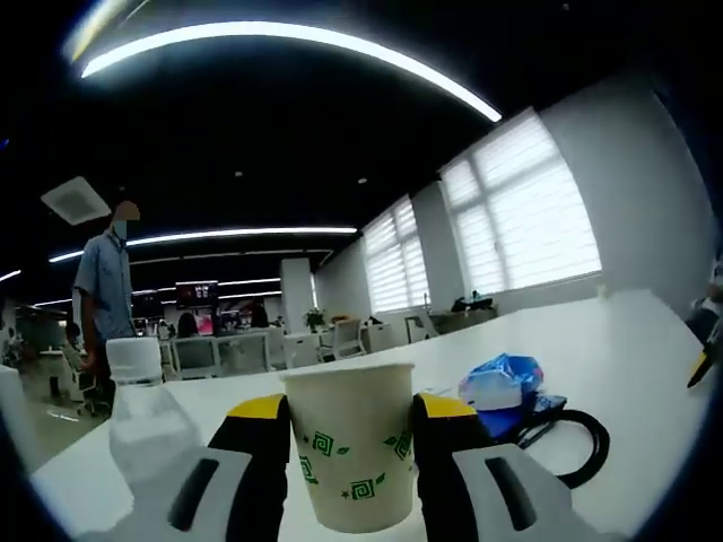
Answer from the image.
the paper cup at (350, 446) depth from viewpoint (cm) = 8.3
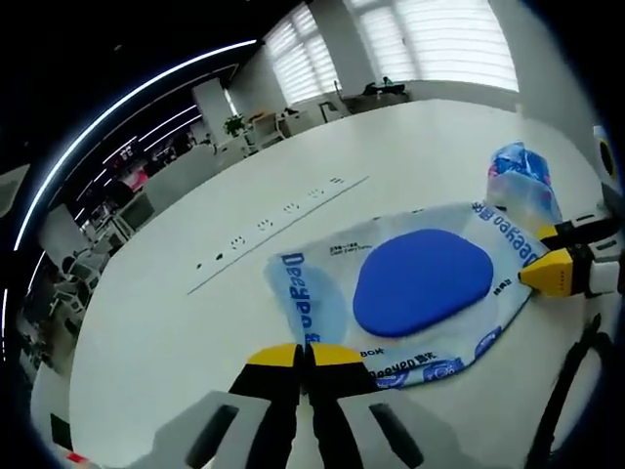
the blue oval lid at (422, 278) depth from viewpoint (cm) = 12.4
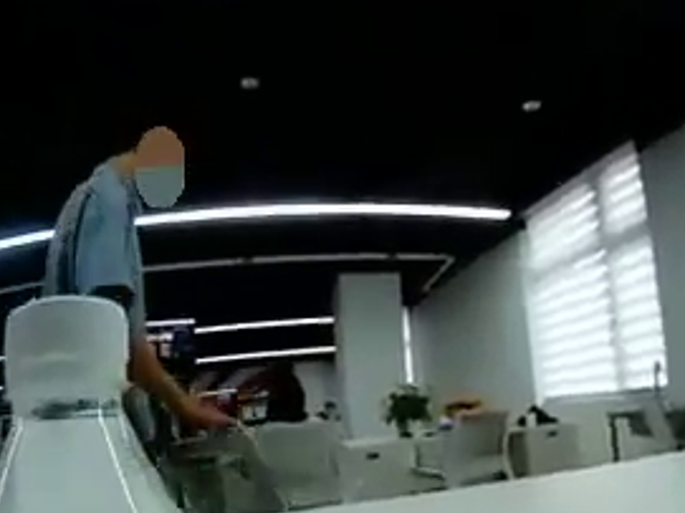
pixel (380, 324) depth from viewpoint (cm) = 580.3
